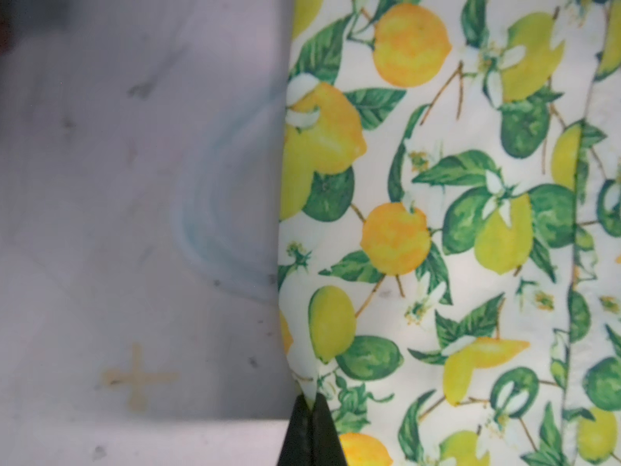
More than 3 centimeters between the camera and pixel column 24, row 288? yes
Estimate the distance between the camera and pixel column 179, row 87. No need to be exact. 8 centimeters
How distant is pixel column 80, row 54 from pixel column 296, row 255? No need to be exact. 8 centimeters
Estimate the distance between the camera and pixel column 349, row 84. No need to be exact. 8 centimeters
Please compute the straight-line distance between pixel column 349, row 84 and pixel column 179, row 87. No need to be exact. 5 centimeters
